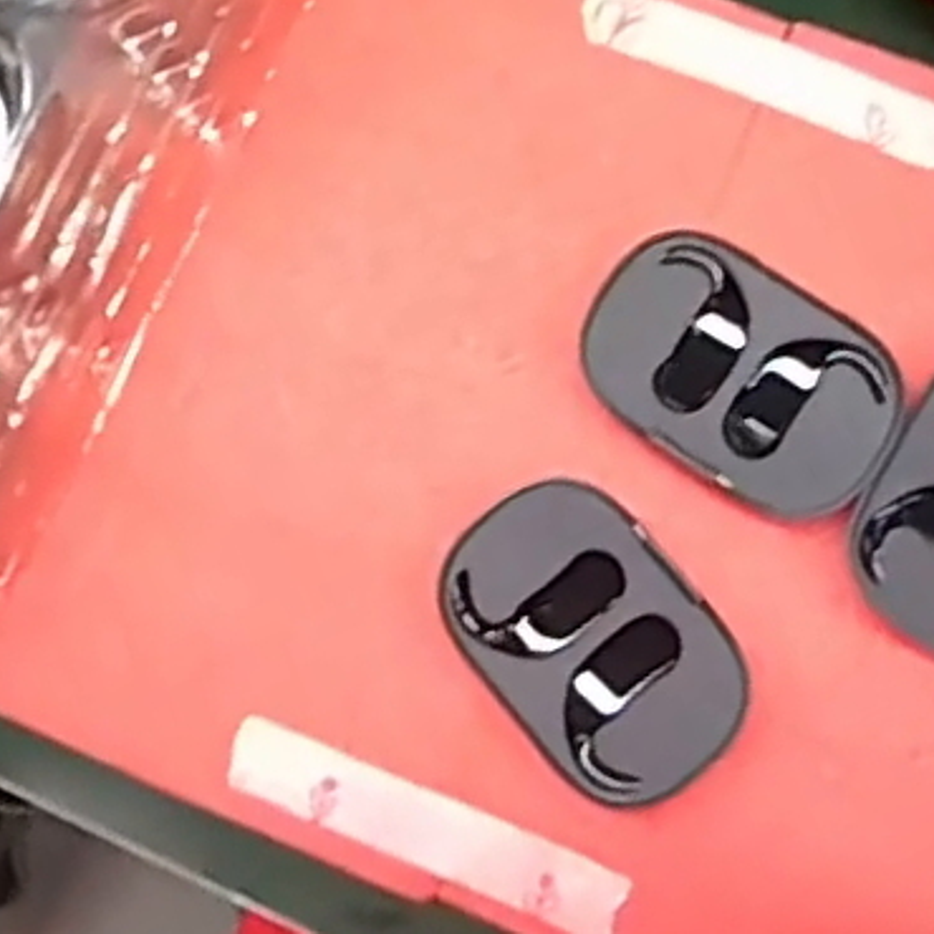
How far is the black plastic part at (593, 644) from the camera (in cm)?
39.0
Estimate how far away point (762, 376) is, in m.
0.396
